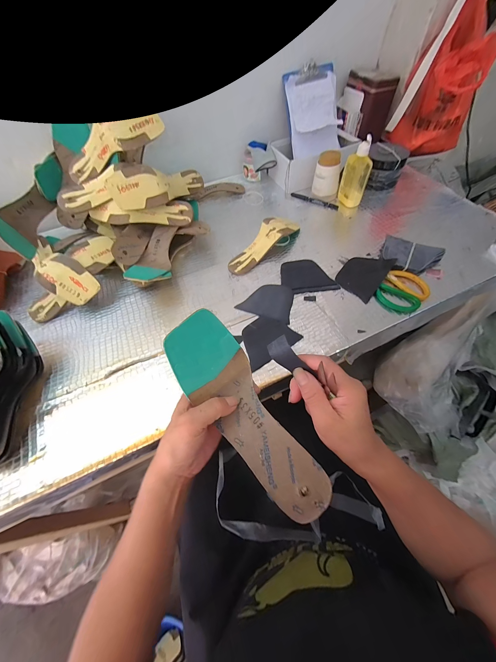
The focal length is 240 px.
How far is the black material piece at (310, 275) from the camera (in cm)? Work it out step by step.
Opposite edges: (281, 284), (333, 279)
Physical size ≈ 11.7 cm
Size in the image = sqrt((333 - 281)^2 + (284 - 279)^2) = 52 px
Distance = focal length * physical size / size in the image = 240 * 11.7 / 52 = 54.0 cm
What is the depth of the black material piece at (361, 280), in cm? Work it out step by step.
Opposite edges: (393, 259), (363, 303)
Physical size ≈ 11.3 cm
Size in the image = sqrt((393 - 363)^2 + (303 - 259)^2) = 53 px
Distance = focal length * physical size / size in the image = 240 * 11.3 / 53 = 51.2 cm
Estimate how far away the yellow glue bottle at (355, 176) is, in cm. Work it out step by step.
Opposite edges: (369, 134), (345, 207)
Physical size ≈ 19.9 cm
Size in the image = sqrt((369 - 345)^2 + (207 - 134)^2) = 77 px
Distance = focal length * physical size / size in the image = 240 * 19.9 / 77 = 62.0 cm
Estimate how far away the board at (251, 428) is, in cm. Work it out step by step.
Opposite edges: (179, 324), (316, 519)
Physical size ≈ 26.0 cm
Size in the image = sqrt((316 - 179)^2 + (519 - 324)^2) = 238 px
Distance = focal length * physical size / size in the image = 240 * 26.0 / 238 = 26.2 cm
